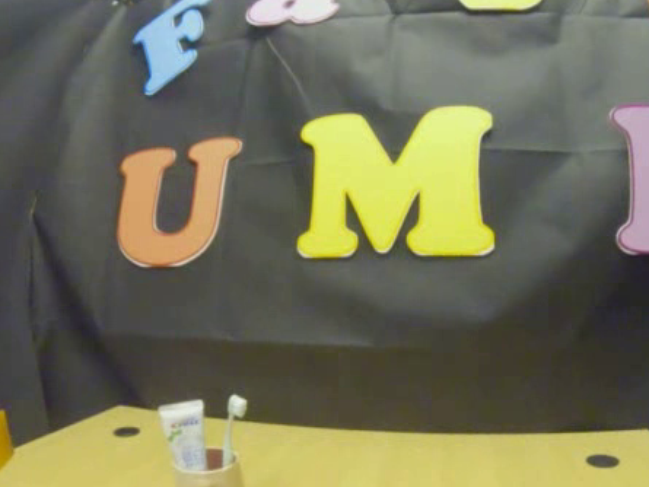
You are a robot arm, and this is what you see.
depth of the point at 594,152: 26 inches
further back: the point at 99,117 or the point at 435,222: the point at 99,117
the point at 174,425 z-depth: 16 inches
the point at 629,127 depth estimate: 24 inches
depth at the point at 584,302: 24 inches
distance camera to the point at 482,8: 32 inches
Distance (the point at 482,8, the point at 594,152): 17 inches
